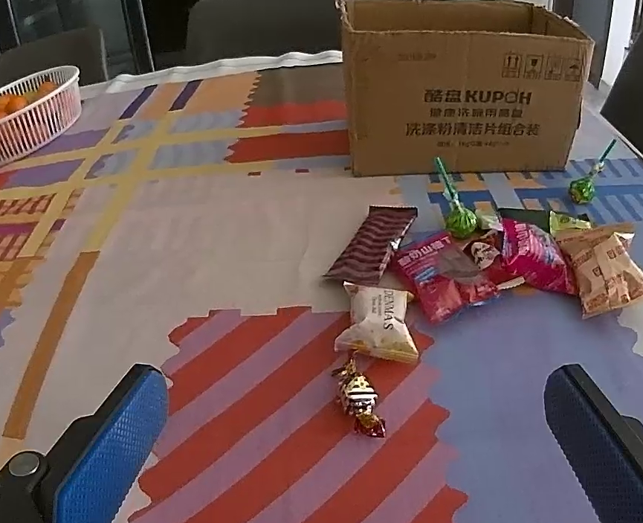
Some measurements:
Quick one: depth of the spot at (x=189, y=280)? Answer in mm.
358 mm
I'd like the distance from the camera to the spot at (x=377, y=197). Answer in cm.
42.0 cm
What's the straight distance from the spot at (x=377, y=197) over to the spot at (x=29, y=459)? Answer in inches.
15.0 in
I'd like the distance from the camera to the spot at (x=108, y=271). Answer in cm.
37.4 cm
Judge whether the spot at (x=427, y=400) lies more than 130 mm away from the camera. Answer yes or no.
yes
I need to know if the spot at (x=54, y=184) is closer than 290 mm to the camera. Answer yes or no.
no
